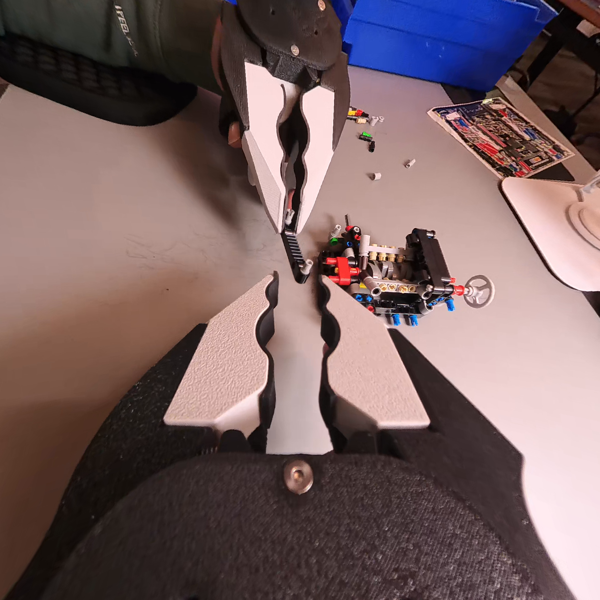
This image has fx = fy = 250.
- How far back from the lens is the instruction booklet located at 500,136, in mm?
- 384 mm.
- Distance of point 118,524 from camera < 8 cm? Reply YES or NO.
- YES
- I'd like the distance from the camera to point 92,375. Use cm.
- I'd say 15 cm.
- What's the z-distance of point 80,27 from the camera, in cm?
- It's 22 cm away.
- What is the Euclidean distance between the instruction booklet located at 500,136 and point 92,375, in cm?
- They're about 57 cm apart.
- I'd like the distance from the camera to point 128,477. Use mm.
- That's 53 mm.
